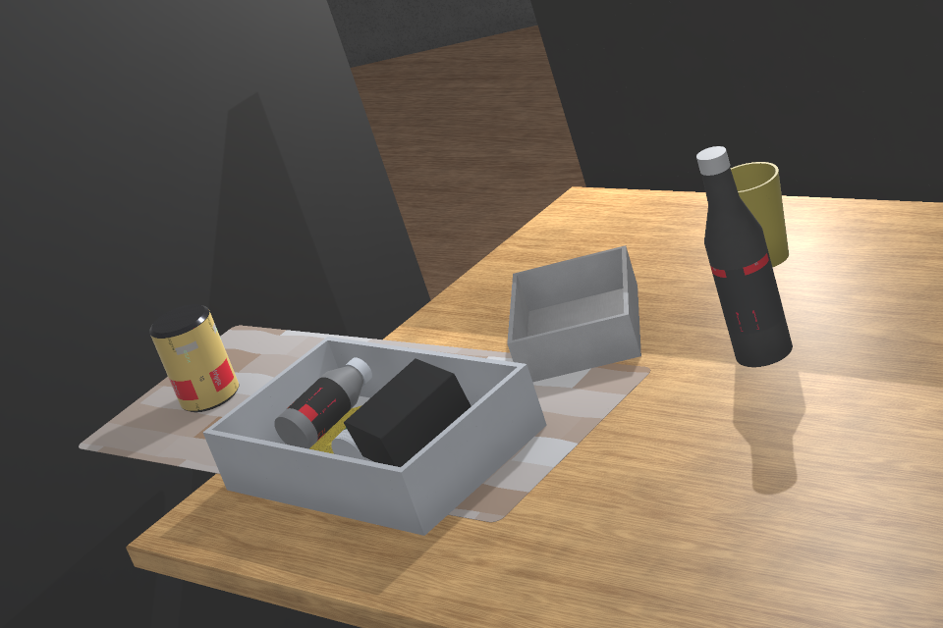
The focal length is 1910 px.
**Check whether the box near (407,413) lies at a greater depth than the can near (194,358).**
no

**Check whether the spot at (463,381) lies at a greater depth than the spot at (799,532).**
yes

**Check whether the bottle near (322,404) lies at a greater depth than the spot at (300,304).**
no

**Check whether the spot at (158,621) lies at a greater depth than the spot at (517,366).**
yes

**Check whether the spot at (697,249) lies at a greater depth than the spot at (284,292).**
no

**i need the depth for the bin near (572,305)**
about 2.21 metres

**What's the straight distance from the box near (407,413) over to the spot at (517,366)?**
about 0.14 metres

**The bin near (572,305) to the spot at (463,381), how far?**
about 0.23 metres

